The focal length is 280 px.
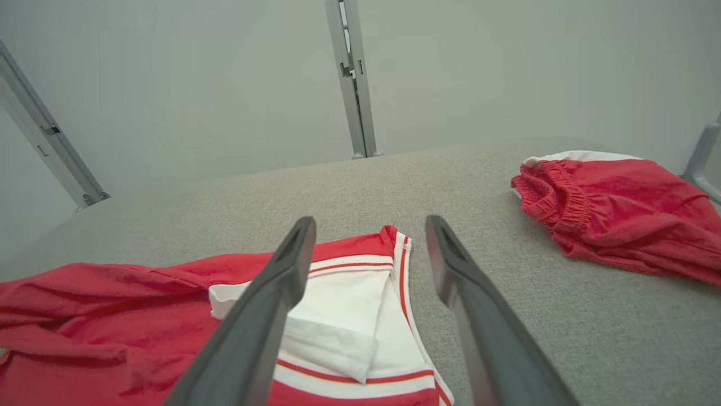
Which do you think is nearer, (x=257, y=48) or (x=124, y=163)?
(x=257, y=48)

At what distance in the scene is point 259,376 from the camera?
60 mm

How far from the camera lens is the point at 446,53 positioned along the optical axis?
2.347 ft

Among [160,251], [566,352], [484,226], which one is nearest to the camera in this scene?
[566,352]

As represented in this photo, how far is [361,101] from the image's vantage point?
803mm

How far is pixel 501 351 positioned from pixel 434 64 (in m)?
0.80

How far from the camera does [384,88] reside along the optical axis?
2.551 feet

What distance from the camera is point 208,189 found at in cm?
51.5

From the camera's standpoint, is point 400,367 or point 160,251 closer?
point 400,367

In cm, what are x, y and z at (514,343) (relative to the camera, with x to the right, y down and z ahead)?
(3.4, 3.1, 6.1)

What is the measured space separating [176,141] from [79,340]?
79.7 centimetres

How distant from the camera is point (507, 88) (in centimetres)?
74.8

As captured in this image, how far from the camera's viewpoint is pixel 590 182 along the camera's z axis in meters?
0.29

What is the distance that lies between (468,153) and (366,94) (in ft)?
1.39

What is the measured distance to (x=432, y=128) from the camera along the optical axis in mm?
827

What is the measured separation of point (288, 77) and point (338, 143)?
0.24 metres

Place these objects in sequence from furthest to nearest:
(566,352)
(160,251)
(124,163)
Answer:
1. (124,163)
2. (160,251)
3. (566,352)

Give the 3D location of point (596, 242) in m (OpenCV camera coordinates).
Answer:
(0.201, 0.034, 0.231)

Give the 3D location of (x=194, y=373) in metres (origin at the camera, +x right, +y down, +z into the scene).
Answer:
(-0.033, 0.034, 0.054)

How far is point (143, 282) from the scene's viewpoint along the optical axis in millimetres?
265

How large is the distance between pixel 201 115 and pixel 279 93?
0.26m

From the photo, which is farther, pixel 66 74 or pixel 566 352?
pixel 66 74

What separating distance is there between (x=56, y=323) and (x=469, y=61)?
900 mm
